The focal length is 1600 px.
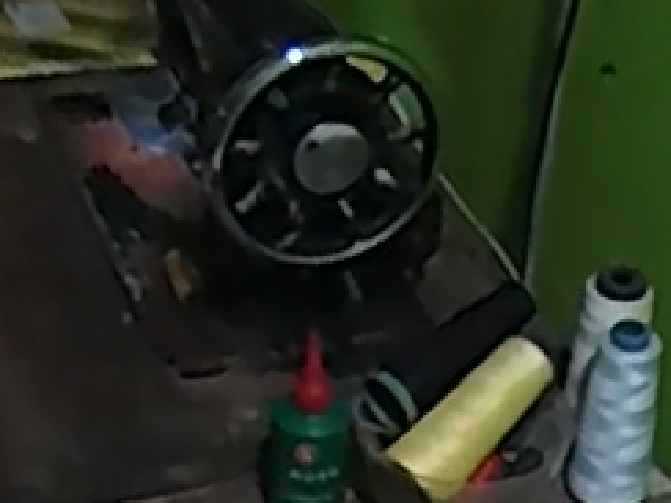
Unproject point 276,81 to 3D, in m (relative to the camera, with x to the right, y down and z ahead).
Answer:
(-0.031, -0.090, 0.863)

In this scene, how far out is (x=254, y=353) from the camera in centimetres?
97.4

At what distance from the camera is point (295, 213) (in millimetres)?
915

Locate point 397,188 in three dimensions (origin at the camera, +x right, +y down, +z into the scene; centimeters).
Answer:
(3.6, -3.6, 92.3)

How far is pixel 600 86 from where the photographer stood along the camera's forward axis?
101.3 cm

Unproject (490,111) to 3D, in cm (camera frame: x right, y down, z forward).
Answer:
(11.7, -10.6, 120.3)

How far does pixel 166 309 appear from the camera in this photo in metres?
1.021

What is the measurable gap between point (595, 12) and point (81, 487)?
0.418m

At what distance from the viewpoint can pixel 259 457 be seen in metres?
0.905

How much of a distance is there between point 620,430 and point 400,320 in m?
0.185

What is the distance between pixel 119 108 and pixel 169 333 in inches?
11.37

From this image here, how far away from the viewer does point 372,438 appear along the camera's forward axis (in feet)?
2.842

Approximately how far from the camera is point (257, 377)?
96.1cm

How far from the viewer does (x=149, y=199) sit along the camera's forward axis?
1.149 meters

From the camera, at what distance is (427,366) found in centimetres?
88.8
